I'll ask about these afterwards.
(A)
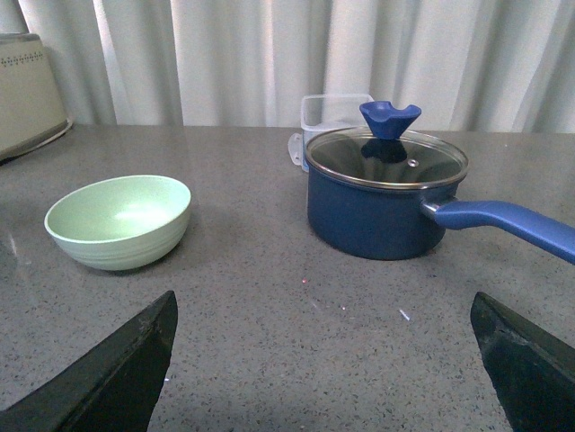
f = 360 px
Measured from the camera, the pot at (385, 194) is 12.7 inches away.
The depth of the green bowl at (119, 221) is 16.0 inches.
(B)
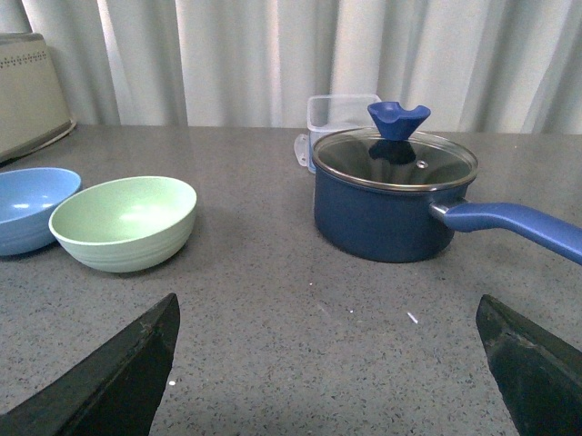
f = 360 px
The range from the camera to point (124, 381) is 2.9 inches.
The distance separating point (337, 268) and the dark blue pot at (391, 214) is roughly 3.0 inches.
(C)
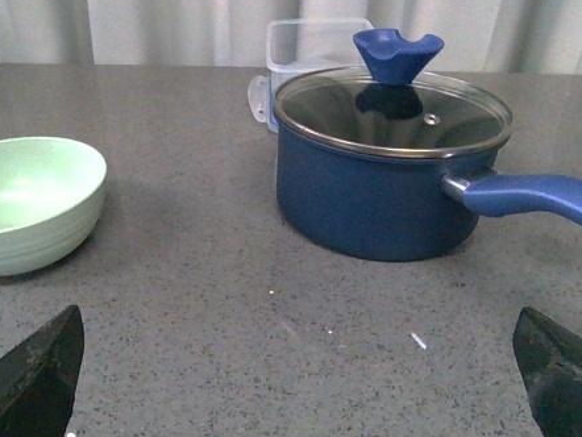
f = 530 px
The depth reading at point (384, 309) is 13.2 inches.
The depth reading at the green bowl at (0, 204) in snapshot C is 15.3 inches.
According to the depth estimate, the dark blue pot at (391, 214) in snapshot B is 13.1 inches from the camera.
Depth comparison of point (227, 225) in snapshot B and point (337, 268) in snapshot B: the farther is point (227, 225) in snapshot B.
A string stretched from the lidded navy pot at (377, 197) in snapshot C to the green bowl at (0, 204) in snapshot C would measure 11.2 inches.
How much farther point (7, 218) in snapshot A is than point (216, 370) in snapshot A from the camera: 7.3 inches.
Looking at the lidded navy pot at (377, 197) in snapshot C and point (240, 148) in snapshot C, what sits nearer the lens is the lidded navy pot at (377, 197) in snapshot C.
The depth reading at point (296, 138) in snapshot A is 26.8 inches.
